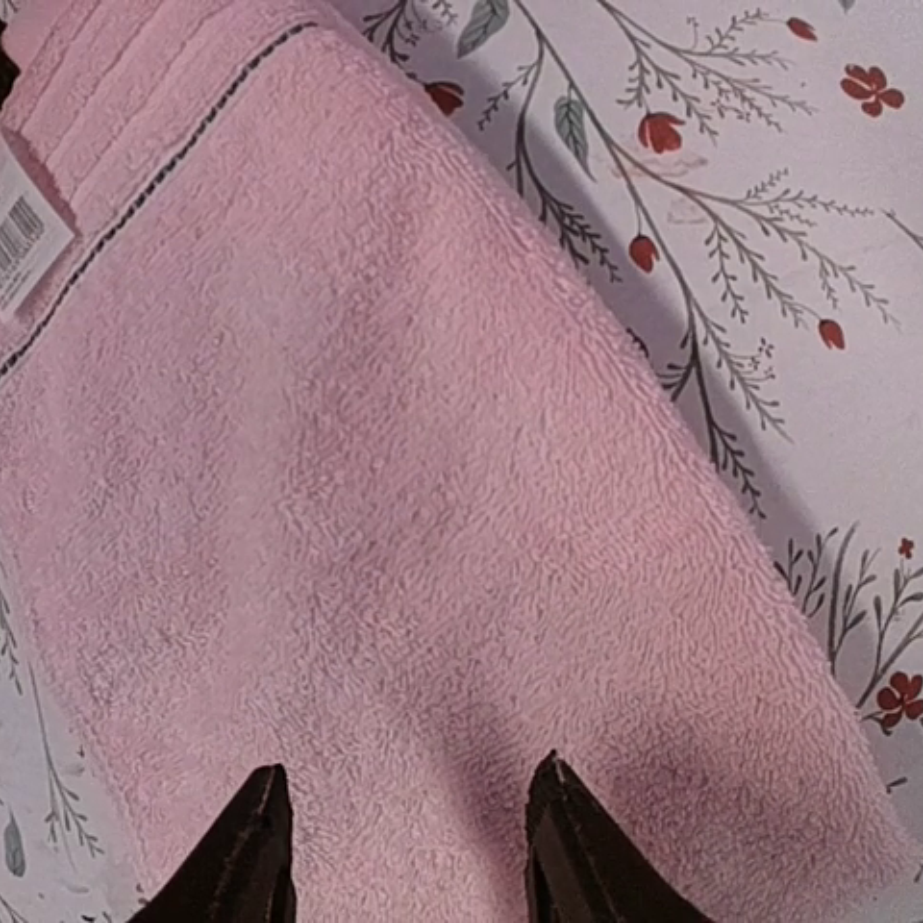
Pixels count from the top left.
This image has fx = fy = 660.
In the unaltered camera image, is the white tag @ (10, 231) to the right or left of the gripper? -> Left.
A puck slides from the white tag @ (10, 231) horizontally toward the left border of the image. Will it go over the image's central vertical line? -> No.
